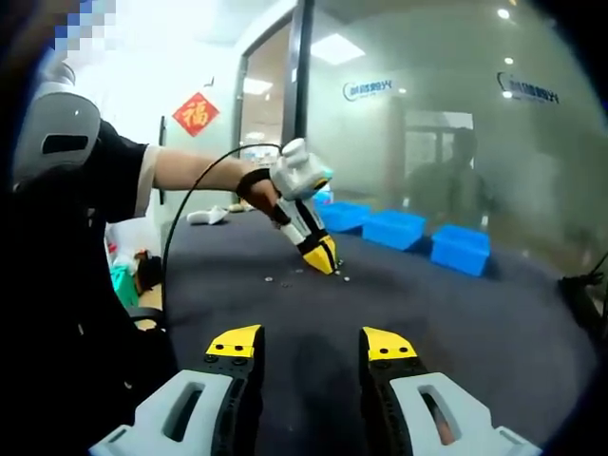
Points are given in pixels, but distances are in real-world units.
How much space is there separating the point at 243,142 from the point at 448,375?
77.44 inches

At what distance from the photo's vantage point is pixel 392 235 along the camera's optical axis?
1.326ft

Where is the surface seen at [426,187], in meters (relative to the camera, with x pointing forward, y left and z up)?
(0.579, -0.374, 0.153)

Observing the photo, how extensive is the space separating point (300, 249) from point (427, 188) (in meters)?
0.52

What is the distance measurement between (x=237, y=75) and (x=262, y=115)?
663 millimetres

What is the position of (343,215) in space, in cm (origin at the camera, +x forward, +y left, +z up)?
(50.0, -7.6, 4.7)

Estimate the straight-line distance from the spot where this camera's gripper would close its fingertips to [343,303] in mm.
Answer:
109

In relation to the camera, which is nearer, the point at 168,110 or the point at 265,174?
the point at 265,174

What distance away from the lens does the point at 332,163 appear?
872 mm

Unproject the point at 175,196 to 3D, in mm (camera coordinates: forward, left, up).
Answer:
(1433, 1198, 328)

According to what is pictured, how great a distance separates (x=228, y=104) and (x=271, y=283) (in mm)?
1873

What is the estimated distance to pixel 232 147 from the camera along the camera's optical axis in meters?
1.62

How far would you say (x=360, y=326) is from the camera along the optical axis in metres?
0.19

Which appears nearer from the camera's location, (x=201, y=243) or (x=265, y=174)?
(x=265, y=174)

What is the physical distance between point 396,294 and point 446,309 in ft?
0.24

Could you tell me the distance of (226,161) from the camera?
0.29 m

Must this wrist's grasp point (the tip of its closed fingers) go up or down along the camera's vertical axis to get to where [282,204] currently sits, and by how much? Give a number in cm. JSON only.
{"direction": "up", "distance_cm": 9.6}

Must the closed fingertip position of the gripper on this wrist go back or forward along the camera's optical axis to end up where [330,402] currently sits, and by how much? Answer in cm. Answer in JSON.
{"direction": "back", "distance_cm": 2.1}

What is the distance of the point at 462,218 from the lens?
502 millimetres

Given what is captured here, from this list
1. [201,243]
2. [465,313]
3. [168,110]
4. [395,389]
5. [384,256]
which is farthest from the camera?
[168,110]

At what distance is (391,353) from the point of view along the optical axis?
0.07m

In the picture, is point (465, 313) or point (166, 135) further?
point (166, 135)

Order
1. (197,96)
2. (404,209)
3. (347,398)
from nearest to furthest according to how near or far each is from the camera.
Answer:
1. (347,398)
2. (404,209)
3. (197,96)

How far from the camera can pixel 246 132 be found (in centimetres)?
159.2

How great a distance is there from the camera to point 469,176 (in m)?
0.45

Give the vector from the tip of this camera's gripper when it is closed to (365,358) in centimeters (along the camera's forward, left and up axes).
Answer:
(-4.7, -1.4, -0.4)

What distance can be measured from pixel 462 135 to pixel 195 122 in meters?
1.87
